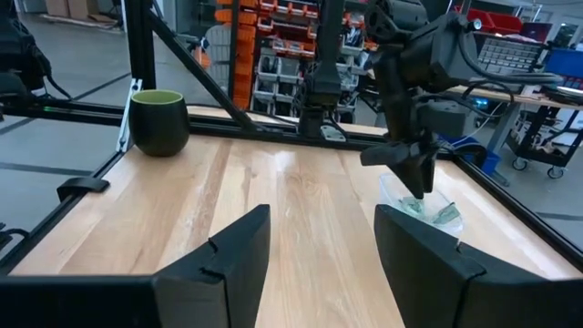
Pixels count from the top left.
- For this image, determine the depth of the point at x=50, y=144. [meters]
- About 2.104 meters.
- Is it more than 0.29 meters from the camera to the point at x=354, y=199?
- Yes.
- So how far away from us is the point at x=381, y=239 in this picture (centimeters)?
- About 9.8 centimeters.
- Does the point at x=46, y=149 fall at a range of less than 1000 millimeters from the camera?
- No.
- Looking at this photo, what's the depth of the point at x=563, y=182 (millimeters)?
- About 2837 millimeters.
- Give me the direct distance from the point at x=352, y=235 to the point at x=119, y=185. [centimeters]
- About 36.0 centimeters.
